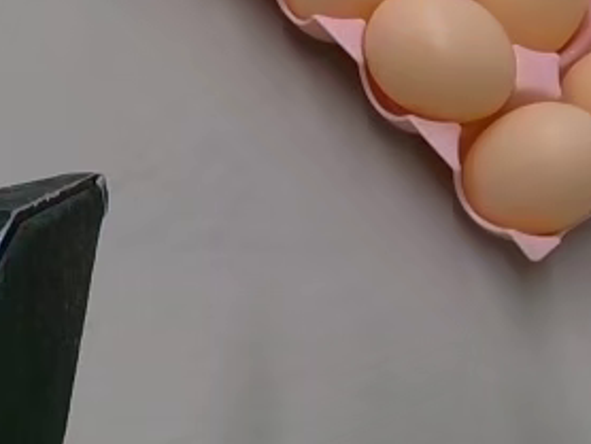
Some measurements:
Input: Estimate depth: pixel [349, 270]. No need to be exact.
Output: Looks like 26 centimeters.
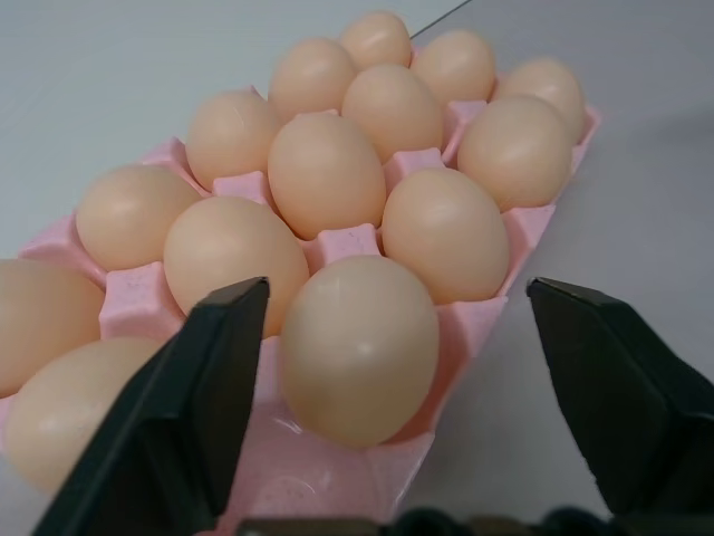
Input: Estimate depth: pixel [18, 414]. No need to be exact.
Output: Looks like 9 centimeters.
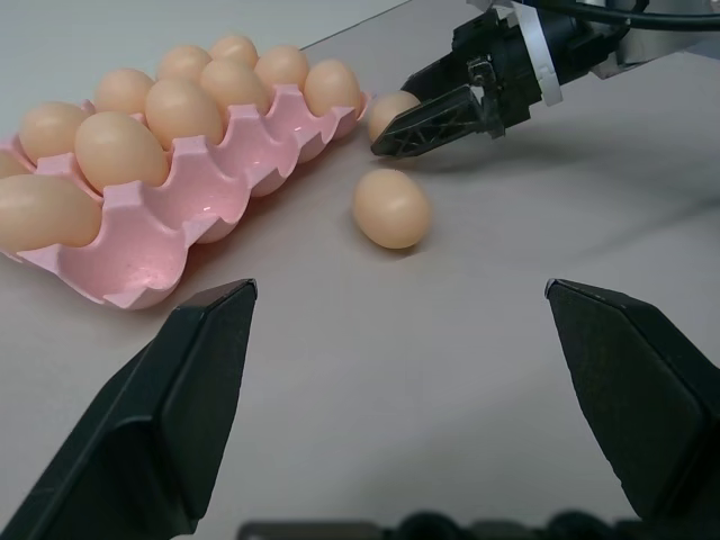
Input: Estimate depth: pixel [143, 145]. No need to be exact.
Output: Looks like 21 centimeters.
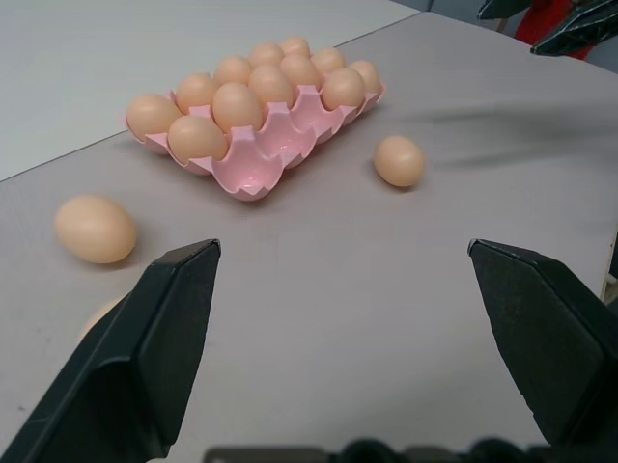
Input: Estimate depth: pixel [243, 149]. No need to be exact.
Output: Looks like 29 centimeters.
